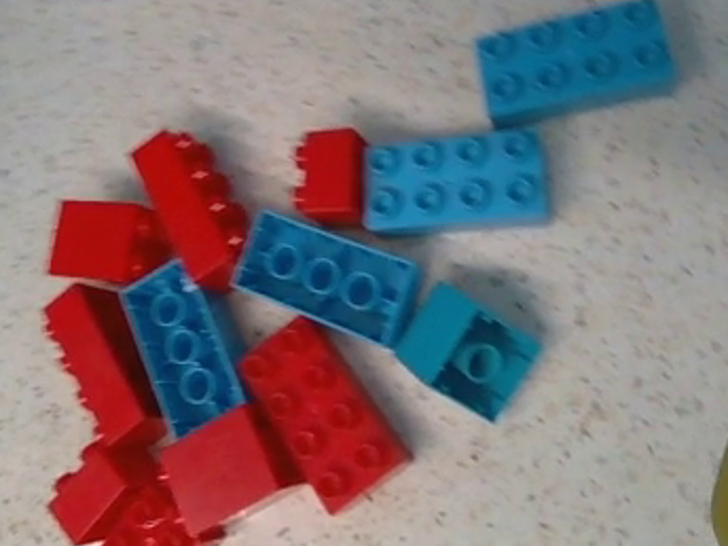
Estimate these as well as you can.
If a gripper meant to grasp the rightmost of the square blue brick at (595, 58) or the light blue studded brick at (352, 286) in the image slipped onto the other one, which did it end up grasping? the light blue studded brick
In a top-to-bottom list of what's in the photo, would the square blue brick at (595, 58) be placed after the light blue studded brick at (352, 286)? no
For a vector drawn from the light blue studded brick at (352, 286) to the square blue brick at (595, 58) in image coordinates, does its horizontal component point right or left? right
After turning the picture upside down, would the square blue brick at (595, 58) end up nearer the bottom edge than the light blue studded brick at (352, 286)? yes
